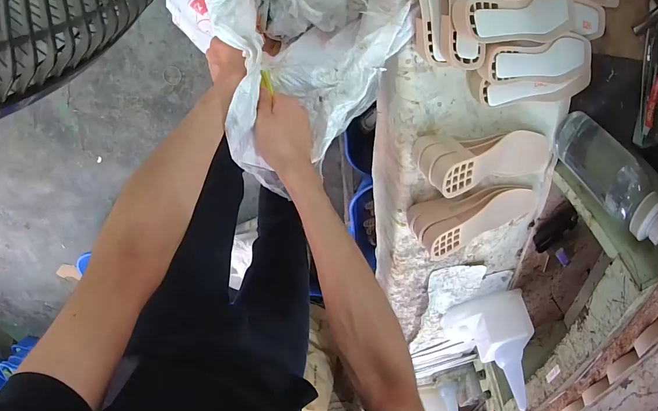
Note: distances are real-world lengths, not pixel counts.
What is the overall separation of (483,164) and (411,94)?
136mm

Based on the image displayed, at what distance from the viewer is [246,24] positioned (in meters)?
0.404

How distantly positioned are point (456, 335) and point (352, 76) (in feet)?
2.060

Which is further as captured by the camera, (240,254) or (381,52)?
(240,254)

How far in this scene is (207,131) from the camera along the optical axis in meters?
0.396

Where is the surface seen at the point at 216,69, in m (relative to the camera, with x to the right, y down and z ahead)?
(-0.146, -0.188, 0.450)

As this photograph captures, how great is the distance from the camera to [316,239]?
400 millimetres

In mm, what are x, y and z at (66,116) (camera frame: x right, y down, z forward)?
(-936, -350, 1032)

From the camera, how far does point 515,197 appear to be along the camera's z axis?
22.65 inches

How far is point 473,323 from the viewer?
0.737 m

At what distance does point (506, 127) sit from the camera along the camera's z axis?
1.641 ft

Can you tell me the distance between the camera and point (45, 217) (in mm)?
1228

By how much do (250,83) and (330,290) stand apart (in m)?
0.255

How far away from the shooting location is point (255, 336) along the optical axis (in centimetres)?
51.0

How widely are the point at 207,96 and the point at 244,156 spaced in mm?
89

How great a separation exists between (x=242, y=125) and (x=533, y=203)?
0.538 m

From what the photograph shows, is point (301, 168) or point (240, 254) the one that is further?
point (240, 254)

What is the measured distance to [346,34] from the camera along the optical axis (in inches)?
20.05

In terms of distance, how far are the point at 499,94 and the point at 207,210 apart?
0.513 m

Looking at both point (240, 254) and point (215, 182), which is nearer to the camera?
point (215, 182)

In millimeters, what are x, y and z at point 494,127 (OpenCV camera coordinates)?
(254, -115, 493)

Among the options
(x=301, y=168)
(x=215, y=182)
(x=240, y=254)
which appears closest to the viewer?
(x=301, y=168)

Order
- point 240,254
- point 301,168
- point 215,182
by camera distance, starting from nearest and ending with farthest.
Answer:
1. point 301,168
2. point 215,182
3. point 240,254
